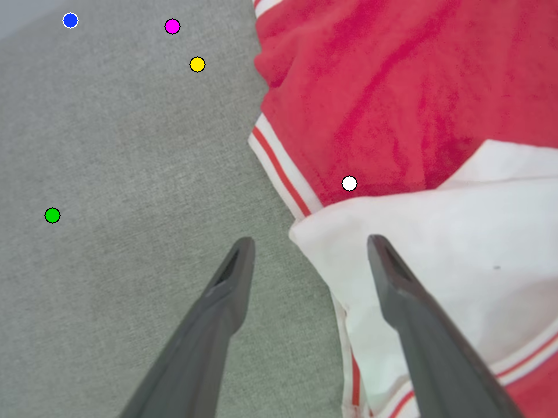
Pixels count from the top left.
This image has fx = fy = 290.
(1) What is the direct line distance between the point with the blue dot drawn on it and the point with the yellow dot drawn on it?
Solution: It's about 108 millimeters.
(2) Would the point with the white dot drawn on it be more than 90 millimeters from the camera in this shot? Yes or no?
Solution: Yes
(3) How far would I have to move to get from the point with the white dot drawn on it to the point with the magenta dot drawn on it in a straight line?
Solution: Somewhere around 150 millimeters.
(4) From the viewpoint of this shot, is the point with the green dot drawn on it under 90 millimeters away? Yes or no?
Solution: No
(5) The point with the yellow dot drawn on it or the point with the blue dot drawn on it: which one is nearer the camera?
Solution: The point with the yellow dot drawn on it is the nearer one.
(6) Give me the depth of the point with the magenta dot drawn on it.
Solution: Roughly 182 millimeters.
